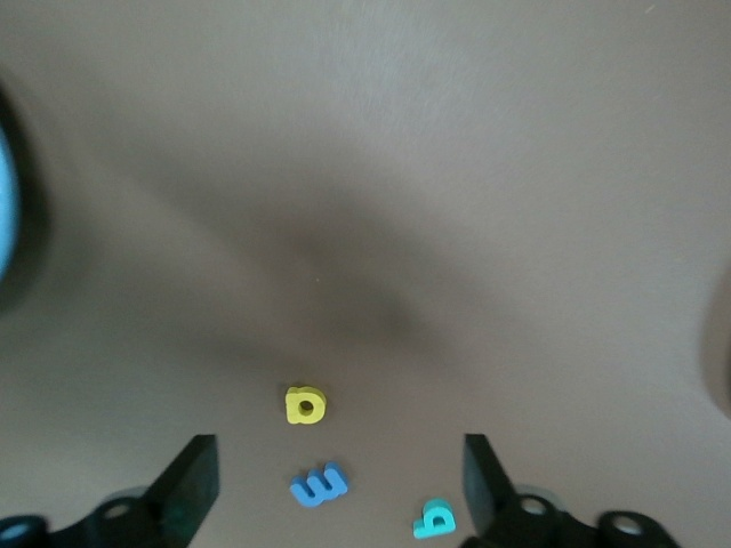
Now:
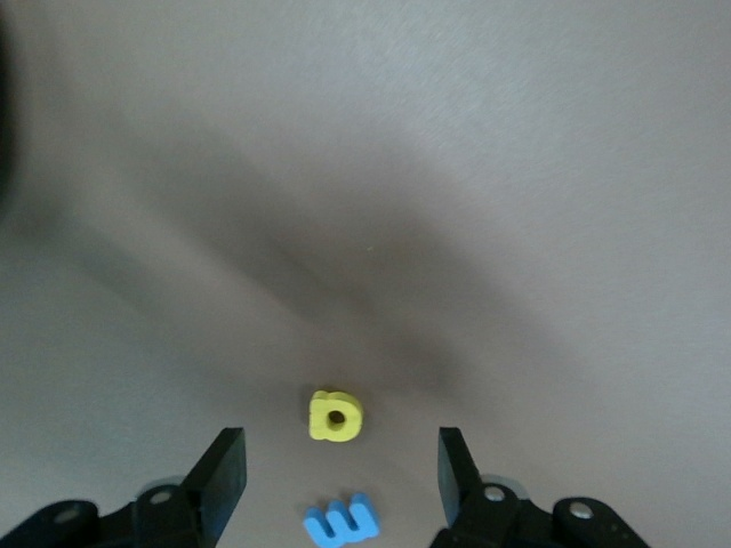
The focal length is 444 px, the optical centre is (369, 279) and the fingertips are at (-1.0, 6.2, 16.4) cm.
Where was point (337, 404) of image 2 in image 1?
[306, 396]
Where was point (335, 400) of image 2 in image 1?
[304, 392]
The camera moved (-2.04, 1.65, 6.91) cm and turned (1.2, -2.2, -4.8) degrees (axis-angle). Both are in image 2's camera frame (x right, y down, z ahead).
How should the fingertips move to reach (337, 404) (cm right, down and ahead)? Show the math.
Match in image 1: (306, 396)
Lens distortion: small
With the camera's turn undone = (306, 396) rotated by (-1.2, 2.2, 4.8) degrees = (313, 400)
Shift in x = 313 − 337 = -24 px
Pixels from centre = 313 − 369 = -56 px
Depth = (focal length × move right − pixels from centre × move ahead) ÷ shift = (444 × (-2.04) − (-56) × 6.91) ÷ (-24) = (-905.76 − (-386.96)) ÷ (-24) = -518.8 ÷ (-24) = 21.6 cm
Right of the camera = (x − centre x) × depth ÷ focal length = (337 − 369) × 21.6 ÷ 444 = -1.6 cm
Down from the camera = (y − centre y) × depth ÷ focal length = (404 − 279) × 21.6 ÷ 444 = 6.1 cm
Offset = (right, down, depth) − fingertips = (-1.6, 6.1, 21.6) − (-1.0, 6.2, 16.4) = (-0.6, -0.1, 5.2) cm
If I closed now, would that point be between the fingertips? no
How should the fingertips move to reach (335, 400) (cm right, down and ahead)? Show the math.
Match in image 1: (304, 392)
Lens distortion: small
With the camera's turn undone = (304, 392) rotated by (-1.2, 2.2, 4.8) degrees = (311, 396)
Shift in x = 311 − 335 = -24 px
Pixels from centre = 311 − 369 = -58 px
Depth = (focal length × move right − pixels from centre × move ahead) ÷ shift = (444 × (-2.04) − (-58) × 6.91) ÷ (-24) = (-905.76 − (-400.78)) ÷ (-24) = -504.98 ÷ (-24) = 21.0 cm
Right of the camera = (x − centre x) × depth ÷ focal length = (335 − 369) × 21.0 ÷ 444 = -1.6 cm
Down from the camera = (y − centre y) × depth ÷ focal length = (400 − 279) × 21.0 ÷ 444 = 5.7 cm
Offset = (right, down, depth) − fingertips = (-1.6, 5.7, 21.0) − (-1.0, 6.2, 16.4) = (-0.6, -0.5, 4.6) cm
If I closed now, would that point be between the fingertips? no
